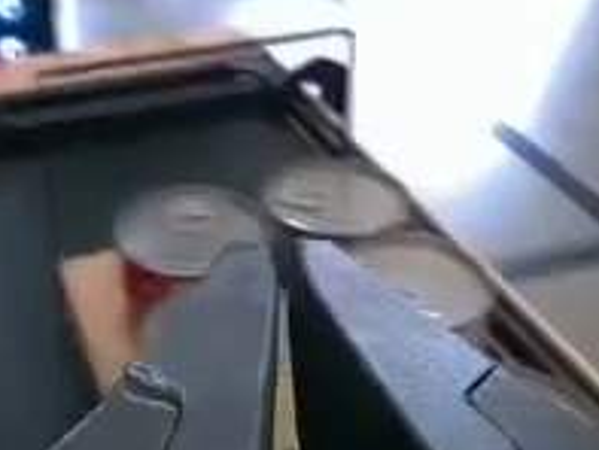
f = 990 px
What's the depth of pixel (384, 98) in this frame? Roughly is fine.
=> 2.8 m.
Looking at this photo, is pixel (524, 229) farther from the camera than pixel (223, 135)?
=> Yes.
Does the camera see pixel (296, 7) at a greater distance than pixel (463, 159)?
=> Yes.
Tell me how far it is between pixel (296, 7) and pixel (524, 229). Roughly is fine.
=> 1.4 m.
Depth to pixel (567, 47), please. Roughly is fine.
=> 3.2 m.
